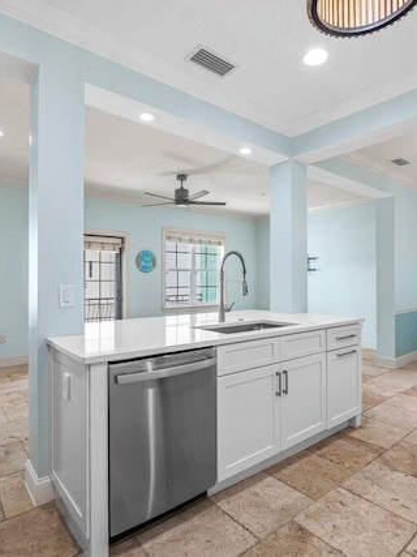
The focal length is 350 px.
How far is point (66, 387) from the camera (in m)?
1.751
